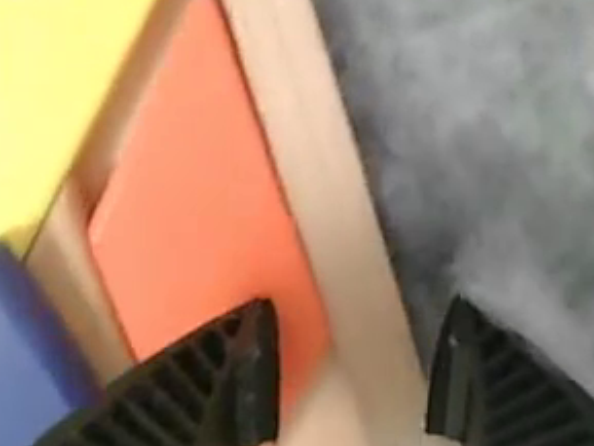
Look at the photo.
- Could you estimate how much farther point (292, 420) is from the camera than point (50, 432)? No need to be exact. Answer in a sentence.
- Subtracting the depth of point (50, 432) from that of point (292, 420) gives 4 cm.
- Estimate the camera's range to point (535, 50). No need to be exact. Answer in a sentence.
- From the lens, point (535, 50) is about 12 cm away.
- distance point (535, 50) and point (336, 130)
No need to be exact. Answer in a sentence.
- Point (535, 50) and point (336, 130) sit about 3 cm from each other.
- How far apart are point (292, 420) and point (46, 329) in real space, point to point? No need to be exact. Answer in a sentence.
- Measured in 3D, the distance from point (292, 420) to point (46, 329) is 4 cm.
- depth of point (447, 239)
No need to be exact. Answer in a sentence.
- The z-distance from the camera to point (447, 239) is 13 cm.
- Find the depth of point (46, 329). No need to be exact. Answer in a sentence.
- The estimated depth of point (46, 329) from the camera is 12 cm.
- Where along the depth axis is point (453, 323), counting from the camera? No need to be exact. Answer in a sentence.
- The distance between the lens and point (453, 323) is 12 cm.
